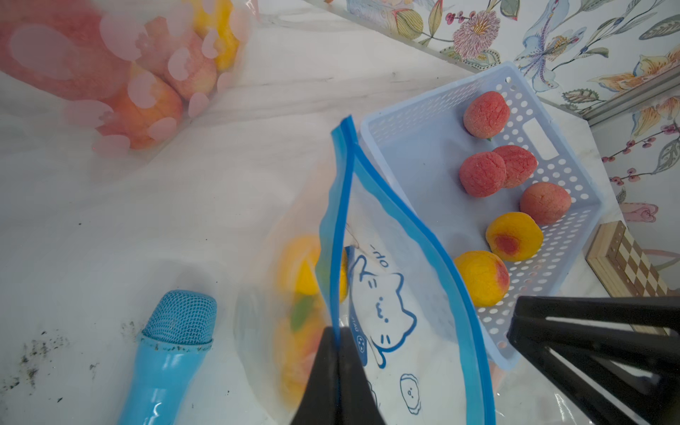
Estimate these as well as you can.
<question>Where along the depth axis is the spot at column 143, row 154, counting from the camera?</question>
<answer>Approx. 22.6 centimetres</answer>
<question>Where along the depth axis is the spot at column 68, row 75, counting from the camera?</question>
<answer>Approx. 13.8 centimetres</answer>
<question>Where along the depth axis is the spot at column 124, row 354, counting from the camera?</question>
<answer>Approx. 18.2 centimetres</answer>
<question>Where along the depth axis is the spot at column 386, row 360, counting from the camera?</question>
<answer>Approx. 25.1 centimetres</answer>
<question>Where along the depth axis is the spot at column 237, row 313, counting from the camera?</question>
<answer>Approx. 21.7 centimetres</answer>
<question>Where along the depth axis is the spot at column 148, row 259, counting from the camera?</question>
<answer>Approx. 20.5 centimetres</answer>
